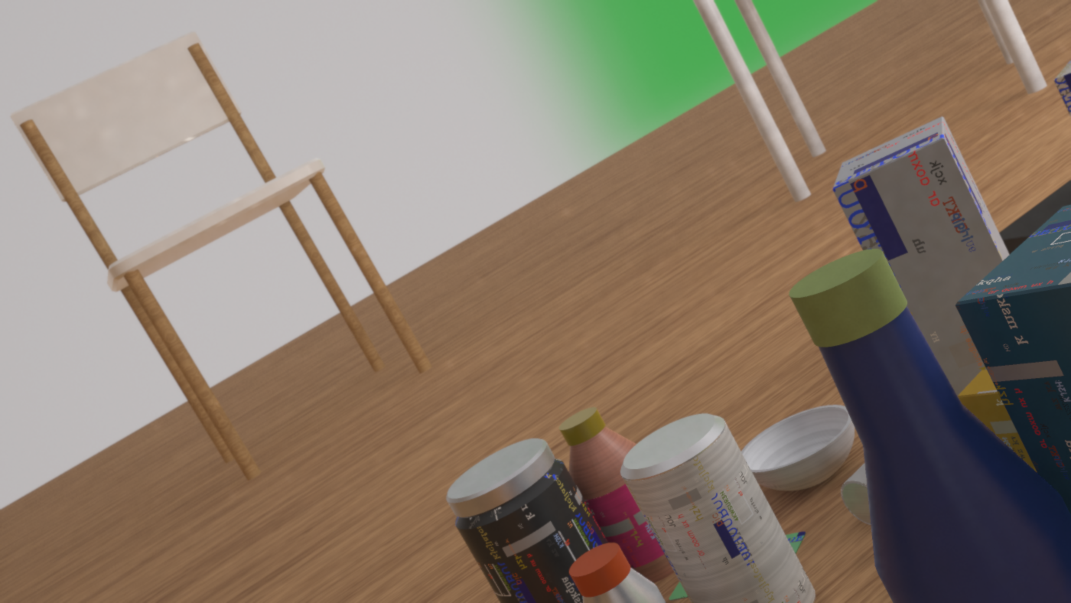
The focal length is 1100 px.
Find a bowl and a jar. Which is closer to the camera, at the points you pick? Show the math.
Bowl: pixel (799, 444), depth ≈ 81.9 cm
Jar: pixel (525, 523), depth ≈ 69.4 cm
Compare the depths: 69.4 < 81.9
Closer to the camera: jar
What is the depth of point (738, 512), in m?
0.60
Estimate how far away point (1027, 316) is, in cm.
32.4
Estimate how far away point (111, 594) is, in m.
1.68
